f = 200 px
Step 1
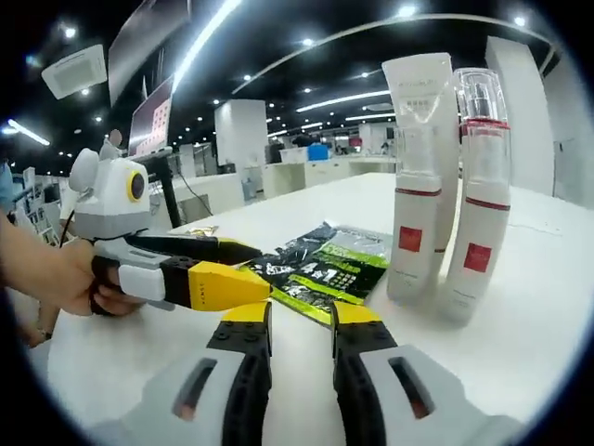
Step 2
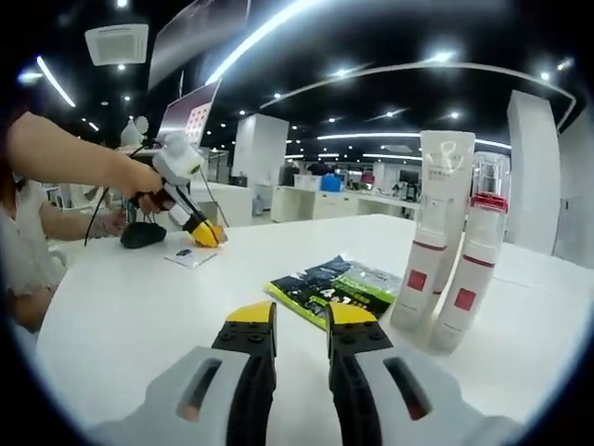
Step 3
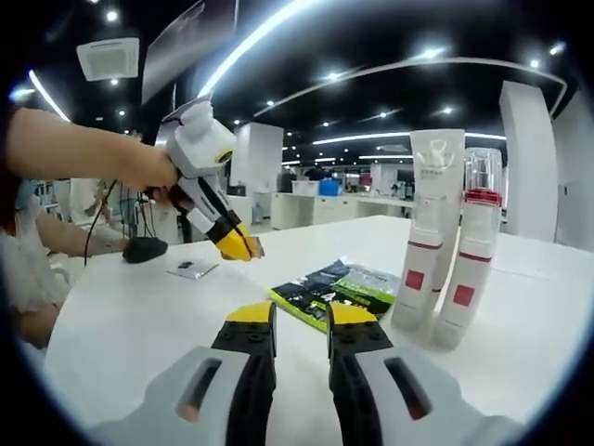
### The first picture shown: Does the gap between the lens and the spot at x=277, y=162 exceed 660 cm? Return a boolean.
False

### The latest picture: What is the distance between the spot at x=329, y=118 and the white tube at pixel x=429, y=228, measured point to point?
494.0 cm.

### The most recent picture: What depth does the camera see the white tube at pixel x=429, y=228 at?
13.2 cm.

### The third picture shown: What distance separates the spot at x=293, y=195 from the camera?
345.3 cm.

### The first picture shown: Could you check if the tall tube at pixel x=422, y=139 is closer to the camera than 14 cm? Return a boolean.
True

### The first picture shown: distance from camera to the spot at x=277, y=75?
337.9 cm.

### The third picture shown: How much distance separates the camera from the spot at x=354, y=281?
24.0 cm.

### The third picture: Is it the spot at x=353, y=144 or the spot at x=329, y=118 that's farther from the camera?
The spot at x=353, y=144.

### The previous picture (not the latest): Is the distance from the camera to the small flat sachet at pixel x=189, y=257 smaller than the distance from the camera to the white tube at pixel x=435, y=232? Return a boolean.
False

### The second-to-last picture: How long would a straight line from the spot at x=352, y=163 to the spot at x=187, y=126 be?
524.2 cm.

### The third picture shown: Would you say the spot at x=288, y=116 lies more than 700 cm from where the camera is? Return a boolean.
False

